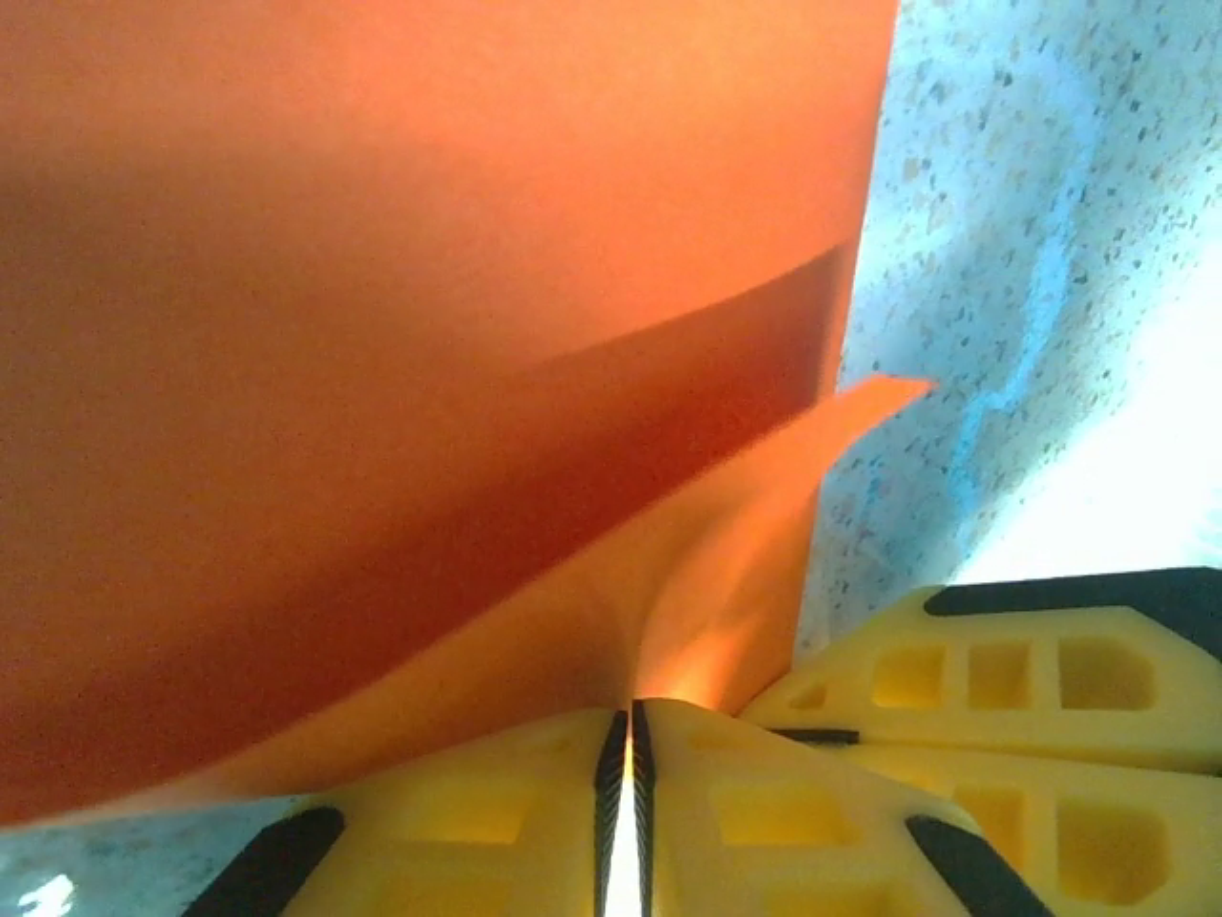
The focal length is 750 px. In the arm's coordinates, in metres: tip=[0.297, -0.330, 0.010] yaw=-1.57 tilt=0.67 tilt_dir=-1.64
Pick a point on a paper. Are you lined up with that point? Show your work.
Paper: pixel (421, 287)
Going straight down, the gripper lands at: (620, 730)
Gap right in the picture ≈ -0.019 m
Gap up in the picture ≈ 0.060 m
Picture right, in the arm's axes = (cos(yaw), sin(yaw)) = (cos(-1.57), sin(-1.57)) = (0.001, -1.000)
Picture up, in the arm's axes = (-sin(yaw), cos(yaw)) = (1.000, 0.001)
Move = gap right × picture right + gap up × picture up = -0.019 × (0.001, -1.000) + 0.060 × (1.000, 0.001) = (0.060, 0.019) m
New position = tip + move = (0.297, -0.330) + (0.060, 0.019) = (0.357, -0.311) m
Length of the move = √(0.060² + 0.019²) = 0.063 m
Lined up (within 0.02 m)? 0.063 ≥ 0.02, so no
